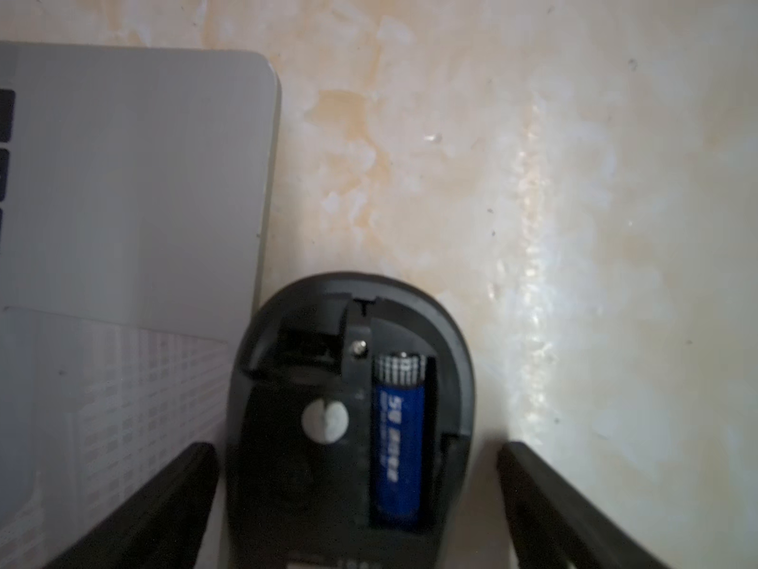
> depth from camera for the mouse
A rough figure will do.
Depth: 7 cm.
> Check the wrist cam and decide if the hand goes up or down to aim at the mouse.
In the picture, up.
